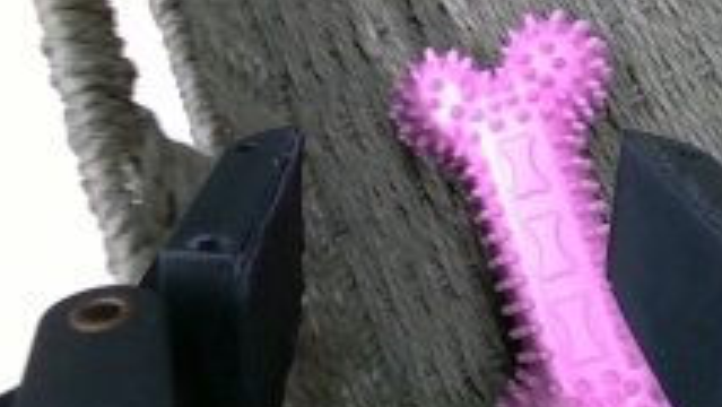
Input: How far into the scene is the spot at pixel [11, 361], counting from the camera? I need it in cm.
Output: 25.3
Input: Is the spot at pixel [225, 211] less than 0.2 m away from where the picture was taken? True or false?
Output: True.
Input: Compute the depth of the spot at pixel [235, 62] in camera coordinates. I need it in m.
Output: 0.195
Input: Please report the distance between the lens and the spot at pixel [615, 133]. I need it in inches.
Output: 8.0
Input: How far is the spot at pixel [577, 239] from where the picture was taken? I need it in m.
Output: 0.176
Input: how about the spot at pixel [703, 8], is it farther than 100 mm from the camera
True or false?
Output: True.
